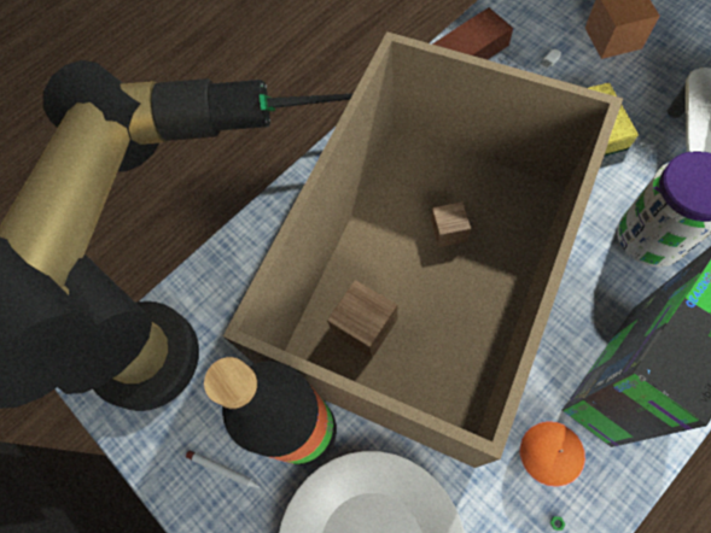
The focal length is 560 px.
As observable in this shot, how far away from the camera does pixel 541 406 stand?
0.627 metres

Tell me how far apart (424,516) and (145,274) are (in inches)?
43.93

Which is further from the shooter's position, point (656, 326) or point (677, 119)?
point (677, 119)

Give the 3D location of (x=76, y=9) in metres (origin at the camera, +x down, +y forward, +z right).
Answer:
(-0.857, 1.865, -0.927)

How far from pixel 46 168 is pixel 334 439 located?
1.353ft

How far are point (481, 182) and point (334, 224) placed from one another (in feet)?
0.680

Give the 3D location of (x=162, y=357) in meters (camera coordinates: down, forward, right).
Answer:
(0.103, 0.637, -0.219)

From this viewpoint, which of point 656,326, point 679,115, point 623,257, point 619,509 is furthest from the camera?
point 679,115

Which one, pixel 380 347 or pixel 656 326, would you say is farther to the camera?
pixel 380 347

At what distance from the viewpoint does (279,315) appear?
60.3 cm

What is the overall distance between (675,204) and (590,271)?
139mm

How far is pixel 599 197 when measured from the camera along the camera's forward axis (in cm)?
71.8

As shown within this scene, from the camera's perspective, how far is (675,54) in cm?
79.1

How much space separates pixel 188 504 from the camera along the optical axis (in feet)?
2.023

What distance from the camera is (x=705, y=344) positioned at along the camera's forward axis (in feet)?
1.429

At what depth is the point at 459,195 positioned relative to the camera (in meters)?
0.730

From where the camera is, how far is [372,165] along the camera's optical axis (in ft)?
2.418
